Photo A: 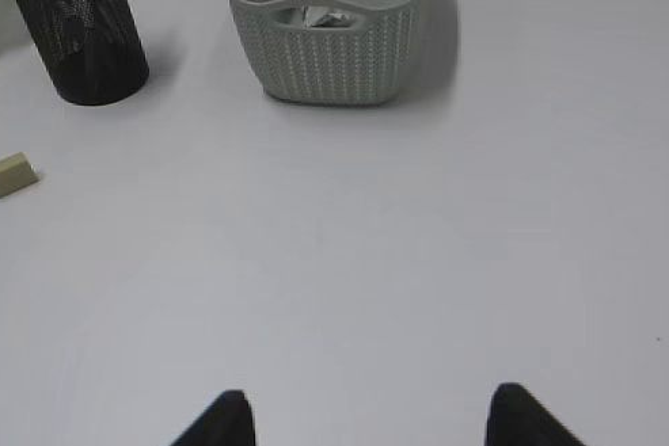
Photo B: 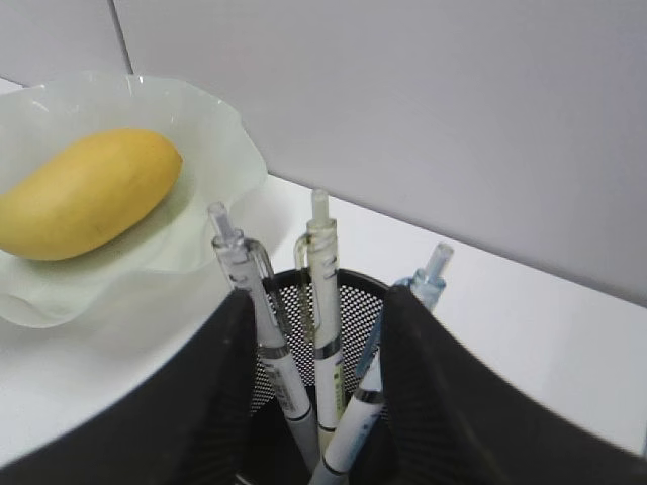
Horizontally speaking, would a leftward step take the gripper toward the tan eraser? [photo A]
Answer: Yep
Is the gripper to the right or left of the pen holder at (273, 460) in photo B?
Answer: Right
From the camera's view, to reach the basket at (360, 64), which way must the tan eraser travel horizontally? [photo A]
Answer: Right
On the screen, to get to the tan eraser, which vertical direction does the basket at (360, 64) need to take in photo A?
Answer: Down
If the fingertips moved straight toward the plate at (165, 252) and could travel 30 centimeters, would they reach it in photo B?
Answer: Yep
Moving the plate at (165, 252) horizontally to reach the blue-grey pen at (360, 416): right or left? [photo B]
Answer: Right
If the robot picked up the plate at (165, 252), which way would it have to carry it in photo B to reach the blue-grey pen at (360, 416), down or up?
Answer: Down
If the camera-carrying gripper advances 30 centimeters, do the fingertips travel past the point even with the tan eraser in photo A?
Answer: Nope
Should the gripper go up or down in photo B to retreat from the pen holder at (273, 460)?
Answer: Up
